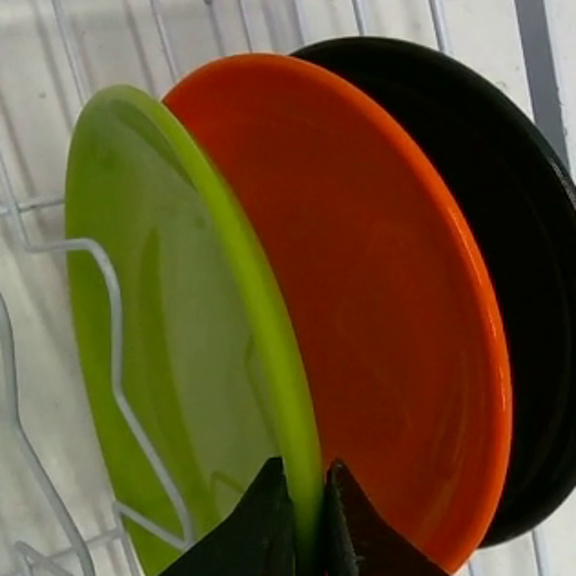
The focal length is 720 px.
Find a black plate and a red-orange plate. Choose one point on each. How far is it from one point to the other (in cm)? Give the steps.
Black plate: at (511, 186), depth: about 16.5 cm
Red-orange plate: at (361, 228), depth: about 16.6 cm
Difference across the image: about 3.6 cm
Depth difference = 16.6 - 16.5 = 0.1 cm
Total distance = sqrt(difference across the image^2 + depth difference^2) = sqrt(3.6^2 + 0.1^2) = 3.6 cm
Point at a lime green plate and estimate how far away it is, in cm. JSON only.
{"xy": [212, 365], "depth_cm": 17.9}
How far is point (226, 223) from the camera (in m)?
0.129
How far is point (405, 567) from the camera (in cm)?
8.7
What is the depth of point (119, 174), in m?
0.184
